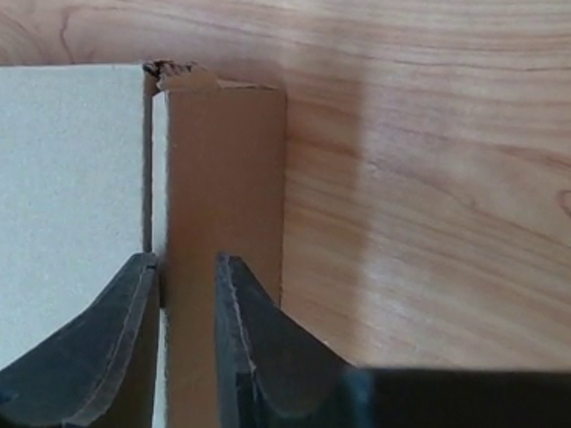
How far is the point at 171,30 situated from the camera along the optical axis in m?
0.207

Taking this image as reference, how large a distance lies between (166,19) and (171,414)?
12.1cm

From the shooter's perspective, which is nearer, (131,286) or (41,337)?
(131,286)

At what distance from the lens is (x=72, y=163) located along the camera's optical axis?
6.18 inches

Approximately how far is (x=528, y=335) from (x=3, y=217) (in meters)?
0.136

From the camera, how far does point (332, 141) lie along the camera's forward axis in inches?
7.42

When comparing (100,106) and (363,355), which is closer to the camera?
(100,106)

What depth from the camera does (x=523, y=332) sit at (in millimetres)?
174

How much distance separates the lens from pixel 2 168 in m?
0.167

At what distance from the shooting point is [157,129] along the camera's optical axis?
0.490 feet

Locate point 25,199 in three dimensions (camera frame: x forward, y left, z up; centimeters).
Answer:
(16.4, 6.7, 0.4)

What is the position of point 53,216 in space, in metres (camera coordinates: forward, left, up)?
(0.161, 0.058, -0.001)

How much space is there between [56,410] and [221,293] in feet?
0.182

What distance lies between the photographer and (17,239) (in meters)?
0.167

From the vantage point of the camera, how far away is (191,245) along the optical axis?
160mm

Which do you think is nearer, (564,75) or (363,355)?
(564,75)

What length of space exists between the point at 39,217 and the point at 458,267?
0.108 meters

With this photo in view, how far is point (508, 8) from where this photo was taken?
0.164 metres

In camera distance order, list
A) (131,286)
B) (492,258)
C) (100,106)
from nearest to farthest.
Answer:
1. (131,286)
2. (100,106)
3. (492,258)

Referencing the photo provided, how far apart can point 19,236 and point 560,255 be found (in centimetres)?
13.4

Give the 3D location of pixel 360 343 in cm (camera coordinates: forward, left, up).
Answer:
(19.4, -2.0, -3.6)

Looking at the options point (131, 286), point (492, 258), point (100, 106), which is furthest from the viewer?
point (492, 258)

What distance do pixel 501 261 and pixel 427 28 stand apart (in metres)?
0.061
